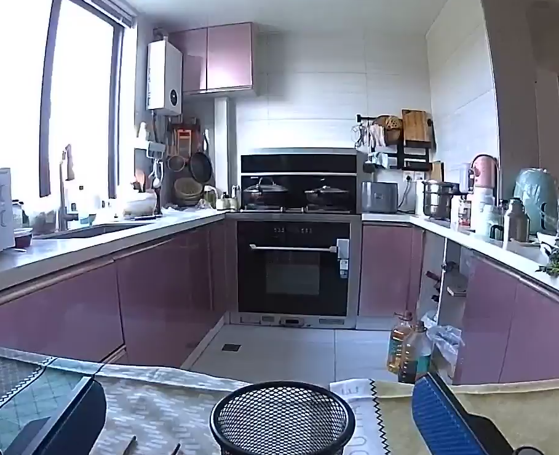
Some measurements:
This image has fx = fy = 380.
camera to the surface at (184, 172) distance pls
Report lengths in feet. Round it. Leave out the unit. Answer: 9
Is distance camera to the surface at (444, 177) smaller than 6 feet? Answer: No
What's the z-distance of the surface at (435, 20) from the camera, in feet? Round it. Leave out the unit. Answer: 8
Am I right that the surface at (160, 81) is closer to the camera than the surface at (392, 95), or not? Answer: Yes
Compute the depth of the surface at (160, 50) in camera coordinates. Report lengths in feet. Round it. Leave out the unit. Answer: 8
From where this photo was taken, how far away is the surface at (202, 247), in feet? Round it. Leave out the unit. Answer: 7
For the log: distance between the surface at (202, 247) and the surface at (160, 81), in feet? Round it. Leave out the unit. Answer: 4
